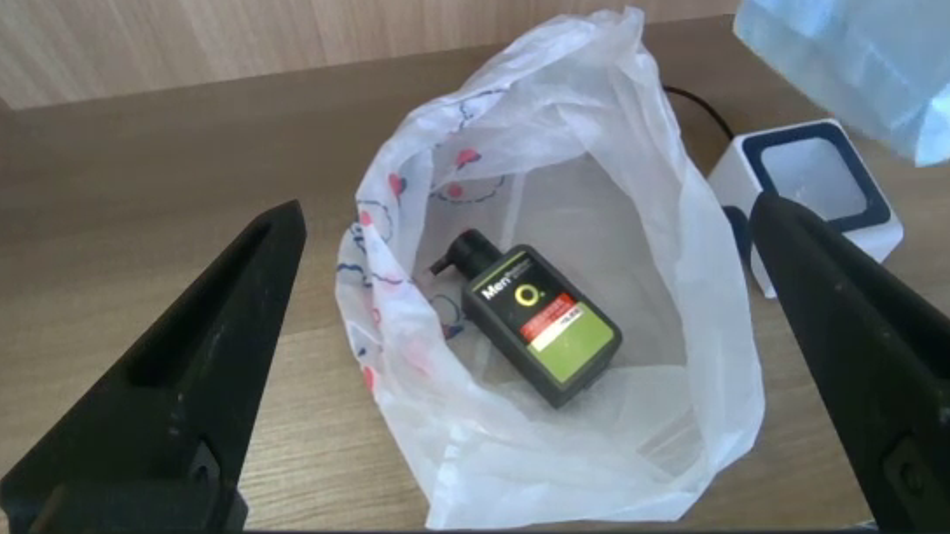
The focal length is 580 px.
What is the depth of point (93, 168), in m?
0.468
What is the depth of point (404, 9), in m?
0.493
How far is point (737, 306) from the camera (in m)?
0.320
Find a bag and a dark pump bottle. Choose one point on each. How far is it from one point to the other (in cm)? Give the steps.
Bag: pixel (538, 159), depth ≈ 46.6 cm
Dark pump bottle: pixel (554, 335), depth ≈ 36.3 cm
Difference across the image ≈ 12.5 cm
Depth difference = 46.6 − 36.3 = 10.3 cm
Straight-line distance = √(difference across the image² + depth difference²) = √(12.5² + 10.3²) = 16.2 cm
